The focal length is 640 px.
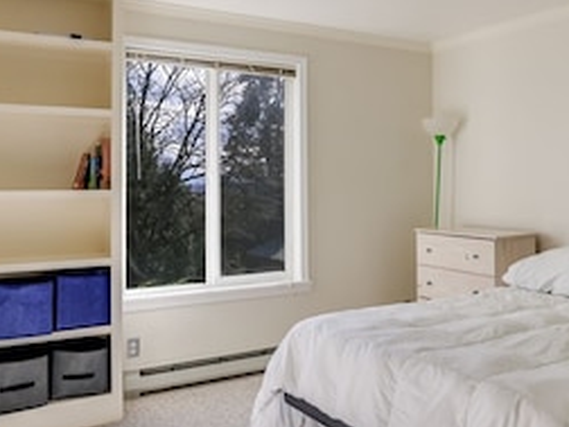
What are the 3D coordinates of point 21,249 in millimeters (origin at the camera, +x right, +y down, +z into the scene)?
(-1343, 185, 3495)

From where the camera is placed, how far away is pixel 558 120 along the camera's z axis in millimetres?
3792

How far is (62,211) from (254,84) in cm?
145

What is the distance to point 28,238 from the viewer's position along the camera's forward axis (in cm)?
351

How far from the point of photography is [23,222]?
3510mm

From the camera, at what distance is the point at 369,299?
457 cm

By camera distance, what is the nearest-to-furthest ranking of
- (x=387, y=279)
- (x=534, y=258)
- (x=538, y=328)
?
(x=538, y=328) < (x=534, y=258) < (x=387, y=279)

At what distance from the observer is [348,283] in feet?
14.7

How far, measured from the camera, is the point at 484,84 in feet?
14.2

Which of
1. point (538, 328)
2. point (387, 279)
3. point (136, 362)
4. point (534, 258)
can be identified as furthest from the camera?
point (387, 279)

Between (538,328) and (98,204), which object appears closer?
(538,328)

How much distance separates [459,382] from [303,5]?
8.54 feet

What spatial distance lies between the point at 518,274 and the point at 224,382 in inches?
74.4

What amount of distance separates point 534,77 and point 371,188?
1.34 meters

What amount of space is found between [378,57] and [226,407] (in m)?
2.59

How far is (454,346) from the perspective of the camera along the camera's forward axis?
2.23 metres

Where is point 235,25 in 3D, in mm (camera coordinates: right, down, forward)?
(-283, -1182, 4048)

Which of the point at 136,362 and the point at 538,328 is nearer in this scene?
the point at 538,328

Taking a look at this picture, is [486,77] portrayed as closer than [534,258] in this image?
No

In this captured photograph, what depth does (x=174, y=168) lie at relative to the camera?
4.04 m

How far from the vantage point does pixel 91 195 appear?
3377 millimetres

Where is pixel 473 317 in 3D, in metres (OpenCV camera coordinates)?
(0.81, 0.44, 2.64)

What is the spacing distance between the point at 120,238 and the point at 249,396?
1.16m
